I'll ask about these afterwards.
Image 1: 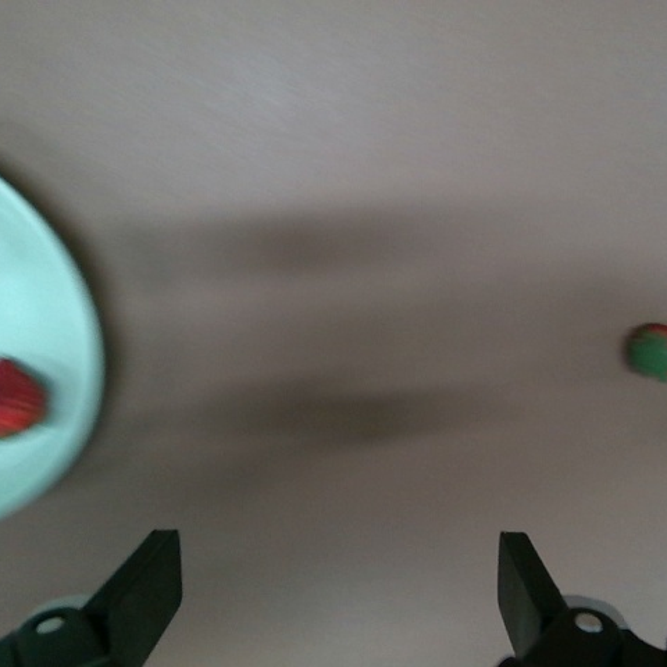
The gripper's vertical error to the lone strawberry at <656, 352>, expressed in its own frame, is 43 millimeters up.
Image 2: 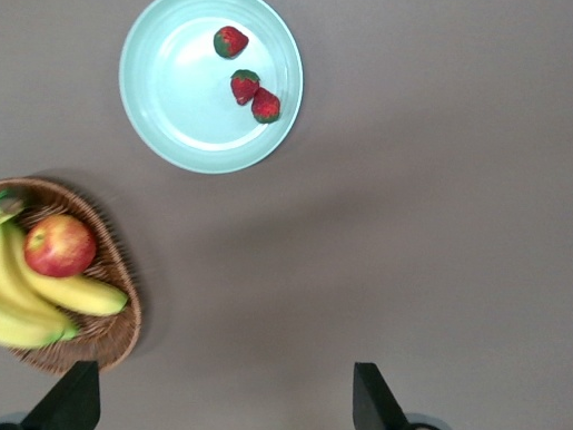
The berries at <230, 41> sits 367 millimeters from the gripper's fingertips.
